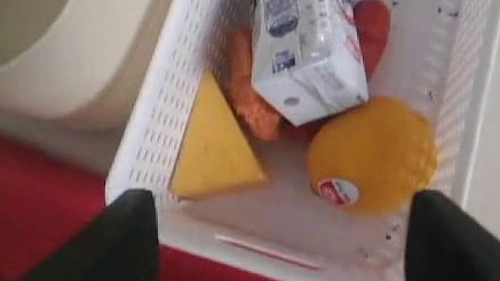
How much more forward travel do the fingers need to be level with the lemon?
0.134m.
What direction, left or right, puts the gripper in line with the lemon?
Right.
